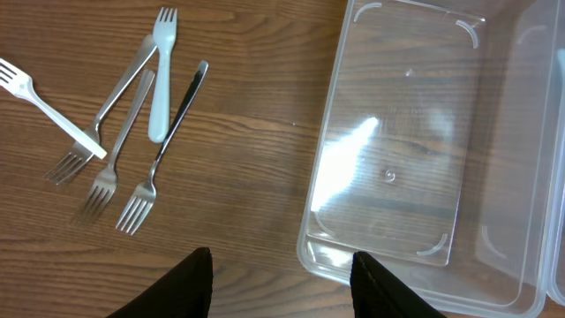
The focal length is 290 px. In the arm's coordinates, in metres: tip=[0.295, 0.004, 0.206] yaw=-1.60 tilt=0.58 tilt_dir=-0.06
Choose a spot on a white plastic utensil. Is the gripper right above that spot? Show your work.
White plastic utensil: at (16, 82)
Where the gripper would land: (278, 216)
Gap right in the picture: about -0.290 m
Gap up in the picture: about 0.144 m
Picture right, in the arm's axes = (cos(yaw), sin(yaw)) = (cos(-1.60), sin(-1.60)) = (-0.029, -1.000)
Picture up, in the arm's axes = (-sin(yaw), cos(yaw)) = (1.000, -0.029)
Move = gap right * picture right + gap up * picture up = -0.290 * (-0.029, -1.000) + 0.144 * (1.000, -0.029) = (0.152, 0.286) m
New position = tip + move = (0.295, 0.004) + (0.152, 0.286) = (0.447, 0.290) m
Distance to move = sqrt(0.152^2 + 0.286^2) = 0.324 m
Lined up (within 0.02 m)? 0.324 >= 0.02, so no
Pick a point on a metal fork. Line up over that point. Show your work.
Metal fork: at (104, 185)
Where the gripper would land: (278, 216)
Gap right in the picture: about -0.188 m
Gap up in the picture: about 0.032 m
Picture right, in the arm's axes = (cos(yaw), sin(yaw)) = (cos(-1.60), sin(-1.60)) = (-0.029, -1.000)
Picture up, in the arm's axes = (-sin(yaw), cos(yaw)) = (1.000, -0.029)
Move = gap right * picture right + gap up * picture up = -0.188 * (-0.029, -1.000) + 0.032 * (1.000, -0.029) = (0.037, 0.187) m
New position = tip + move = (0.295, 0.004) + (0.037, 0.187) = (0.332, 0.191) m
Distance to move = sqrt(0.037^2 + 0.187^2) = 0.191 m
Lined up to begin with (within 0.02 m)? 0.191 >= 0.02, so no
